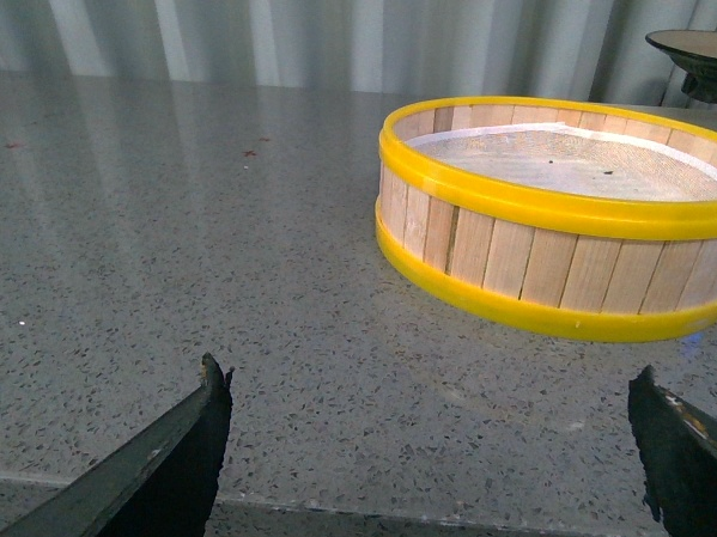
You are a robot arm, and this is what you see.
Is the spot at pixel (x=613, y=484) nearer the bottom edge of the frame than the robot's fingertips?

Yes.

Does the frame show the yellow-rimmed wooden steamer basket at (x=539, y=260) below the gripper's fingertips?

No.

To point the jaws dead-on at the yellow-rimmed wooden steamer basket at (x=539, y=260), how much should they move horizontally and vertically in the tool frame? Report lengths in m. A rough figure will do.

Shift 0.06 metres right and 0.02 metres down.

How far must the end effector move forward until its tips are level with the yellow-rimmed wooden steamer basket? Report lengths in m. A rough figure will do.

0.11 metres from the fingertips.

